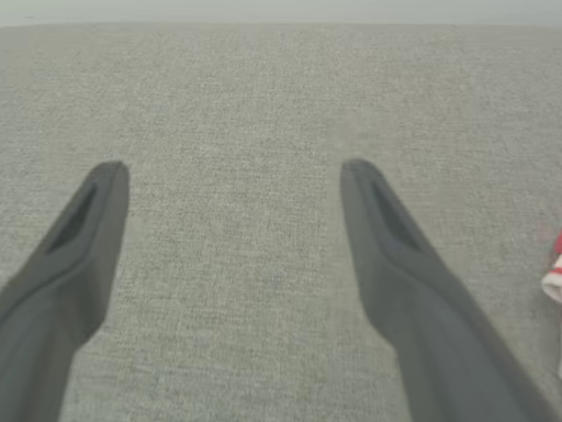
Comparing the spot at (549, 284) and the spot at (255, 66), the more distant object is the spot at (255, 66).
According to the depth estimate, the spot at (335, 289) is 0.21 m from the camera.
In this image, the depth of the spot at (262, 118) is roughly 0.30 m.
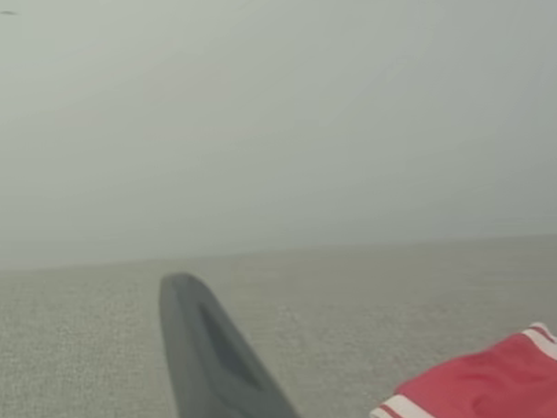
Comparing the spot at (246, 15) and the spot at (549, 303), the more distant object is the spot at (246, 15).
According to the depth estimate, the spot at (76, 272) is 0.45 m from the camera.
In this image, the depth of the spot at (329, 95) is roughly 0.62 m.
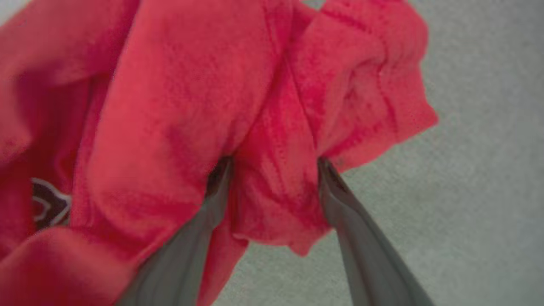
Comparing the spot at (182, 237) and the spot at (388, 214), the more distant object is the spot at (388, 214).
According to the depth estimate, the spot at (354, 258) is 0.06 m from the camera.
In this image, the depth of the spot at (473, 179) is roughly 0.13 m.
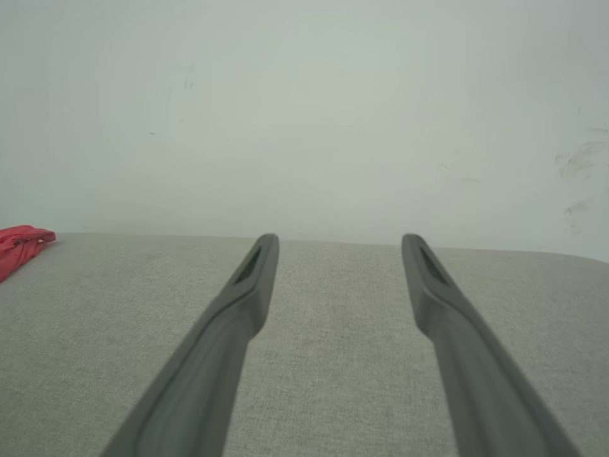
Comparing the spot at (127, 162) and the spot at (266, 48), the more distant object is the spot at (127, 162).
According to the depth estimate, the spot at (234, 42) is 0.58 m from the camera.
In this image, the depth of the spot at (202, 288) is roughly 0.39 m.
